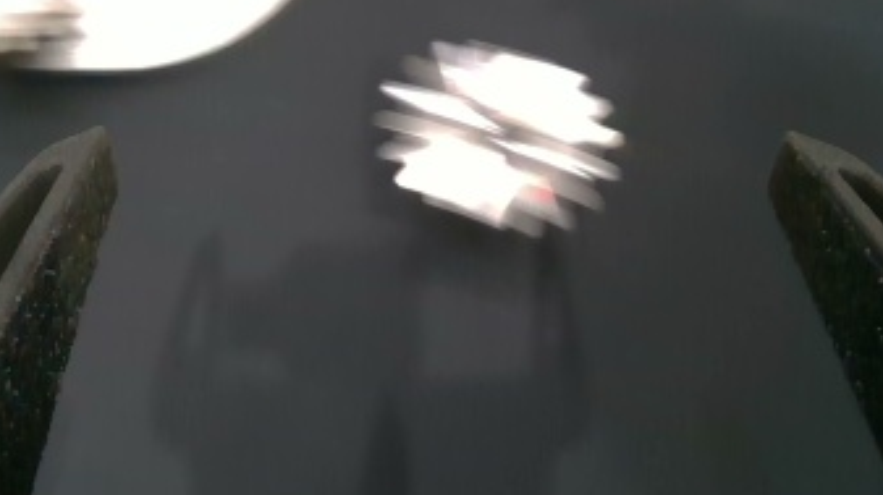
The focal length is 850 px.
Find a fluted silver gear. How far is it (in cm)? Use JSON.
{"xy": [501, 142], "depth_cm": 23.6}
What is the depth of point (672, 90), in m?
0.264
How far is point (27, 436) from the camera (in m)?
0.094
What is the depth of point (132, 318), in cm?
26.0
